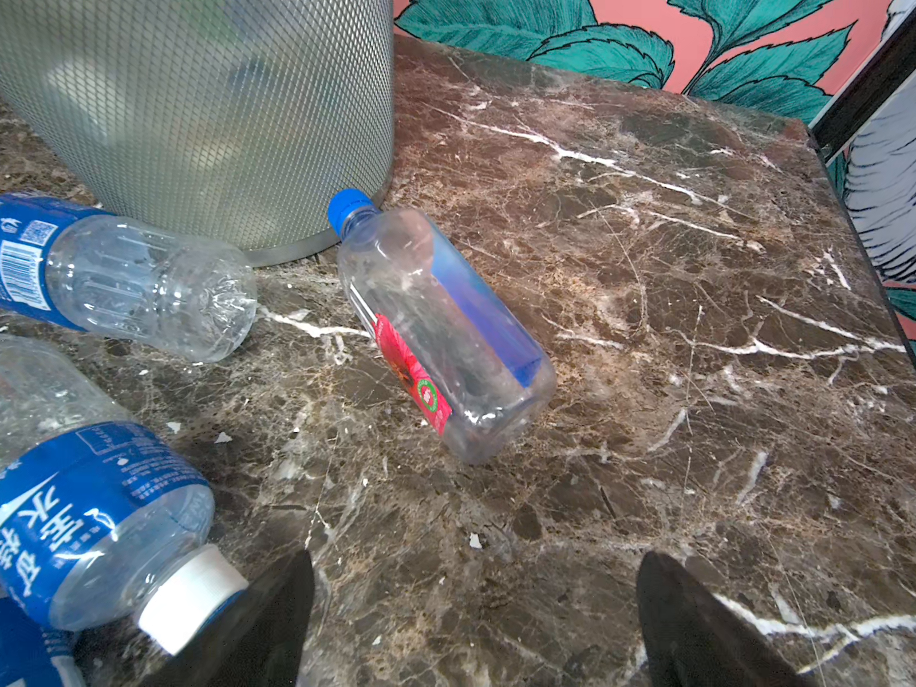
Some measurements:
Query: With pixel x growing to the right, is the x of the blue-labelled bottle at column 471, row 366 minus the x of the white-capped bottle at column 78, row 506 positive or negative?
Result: Positive
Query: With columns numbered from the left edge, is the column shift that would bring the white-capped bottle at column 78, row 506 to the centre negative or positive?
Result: Positive
